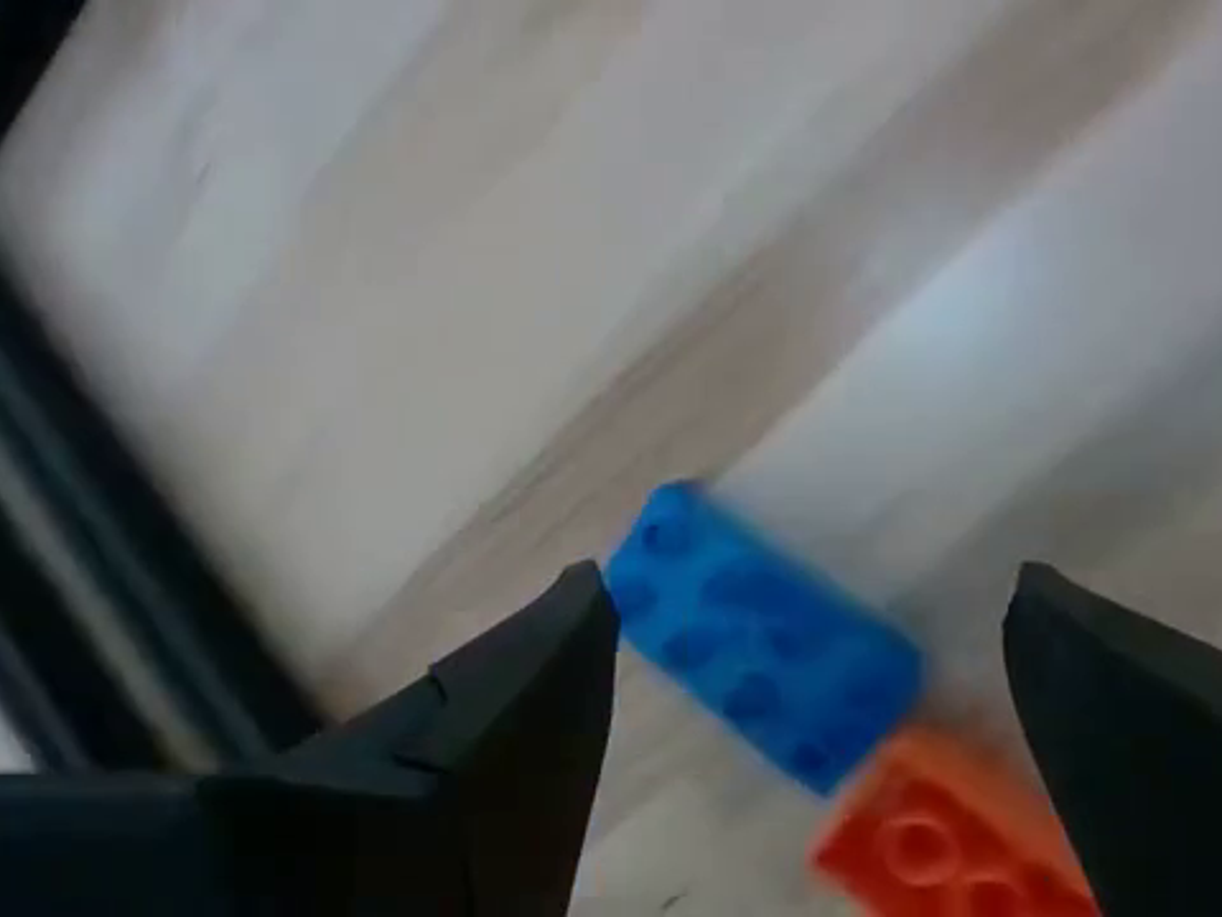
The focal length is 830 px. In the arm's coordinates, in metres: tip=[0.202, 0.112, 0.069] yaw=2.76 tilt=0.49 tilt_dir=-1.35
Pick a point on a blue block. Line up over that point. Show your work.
Blue block: at (742, 622)
Spot straight below the gripper: (871, 573)
Gap right in the picture: about -0.020 m
Gap up in the picture: about -0.008 m
Picture right, in the arm's axes = (cos(yaw), sin(yaw)) = (cos(2.76), sin(2.76)) = (-0.928, 0.372)
Picture up, in the arm's axes = (-sin(yaw), cos(yaw)) = (-0.372, -0.928)
Move = gap right * picture right + gap up * picture up = -0.020 * (-0.928, 0.372) + (-0.008) * (-0.372, -0.928) = (0.022, 0.000) m
New position = tip + move = (0.202, 0.112) + (0.022, 0.000) = (0.224, 0.112) m
Distance to move = sqrt(0.022^2 + 0.000^2) = 0.022 m
Already lined up (within 0.02 m)? 0.022 >= 0.02, so no
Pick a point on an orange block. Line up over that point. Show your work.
Orange block: at (940, 844)
Spot straight below the gripper: (871, 573)
Gap right in the picture: about 0.015 m
Gap up in the picture: about -0.048 m
Picture right, in the arm's axes = (cos(yaw), sin(yaw)) = (cos(2.76), sin(2.76)) = (-0.928, 0.372)
Picture up, in the arm's axes = (-sin(yaw), cos(yaw)) = (-0.372, -0.928)
Move = gap right * picture right + gap up * picture up = 0.015 * (-0.928, 0.372) + (-0.048) * (-0.372, -0.928) = (0.004, 0.050) m
New position = tip + move = (0.202, 0.112) + (0.004, 0.050) = (0.206, 0.162) m
Distance to move = sqrt(0.004^2 + 0.050^2) = 0.050 m
Already lined up (within 0.02 m)? 0.050 >= 0.02, so no
